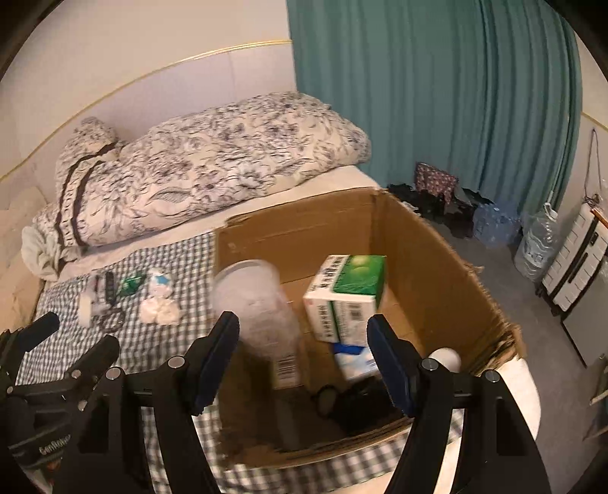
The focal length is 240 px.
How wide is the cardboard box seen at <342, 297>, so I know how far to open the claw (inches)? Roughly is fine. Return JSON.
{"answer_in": 3}
